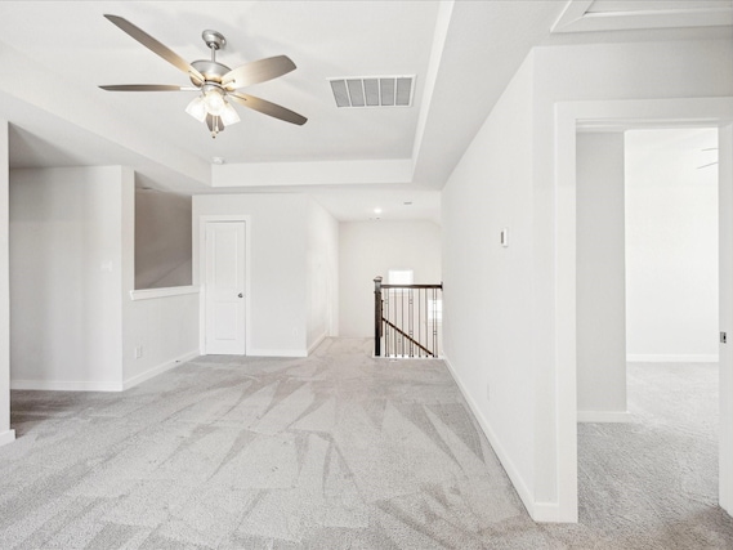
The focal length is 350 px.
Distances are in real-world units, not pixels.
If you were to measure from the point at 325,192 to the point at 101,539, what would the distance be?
14.5 ft

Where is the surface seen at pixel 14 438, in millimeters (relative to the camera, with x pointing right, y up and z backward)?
(-2693, -1252, -2679)

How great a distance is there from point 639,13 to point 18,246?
221 inches

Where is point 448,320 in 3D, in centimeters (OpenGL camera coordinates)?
(109, -60, -469)

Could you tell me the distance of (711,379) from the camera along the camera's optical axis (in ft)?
13.7

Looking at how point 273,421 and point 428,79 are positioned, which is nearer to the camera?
point 428,79

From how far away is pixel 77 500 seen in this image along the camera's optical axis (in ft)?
6.38

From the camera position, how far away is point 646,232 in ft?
16.9

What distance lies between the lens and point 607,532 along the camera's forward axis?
67.5 inches

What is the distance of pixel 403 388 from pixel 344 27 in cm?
323

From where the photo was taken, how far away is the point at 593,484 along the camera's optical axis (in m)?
2.10

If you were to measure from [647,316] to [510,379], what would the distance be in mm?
4213

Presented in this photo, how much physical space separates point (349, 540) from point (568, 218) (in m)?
1.89

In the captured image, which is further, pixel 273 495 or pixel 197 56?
pixel 197 56

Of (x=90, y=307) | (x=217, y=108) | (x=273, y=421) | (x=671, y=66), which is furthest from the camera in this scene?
(x=90, y=307)

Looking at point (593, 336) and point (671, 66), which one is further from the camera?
point (593, 336)

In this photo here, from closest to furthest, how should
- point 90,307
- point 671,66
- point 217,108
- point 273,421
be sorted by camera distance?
point 671,66 → point 217,108 → point 273,421 → point 90,307

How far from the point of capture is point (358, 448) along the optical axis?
2507 mm

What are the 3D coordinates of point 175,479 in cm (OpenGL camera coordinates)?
(-116, -124, -214)

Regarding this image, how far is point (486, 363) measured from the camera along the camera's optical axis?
278cm

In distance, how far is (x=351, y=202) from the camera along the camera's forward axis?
20.2ft

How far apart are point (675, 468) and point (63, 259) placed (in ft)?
18.8

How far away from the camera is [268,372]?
14.6 feet
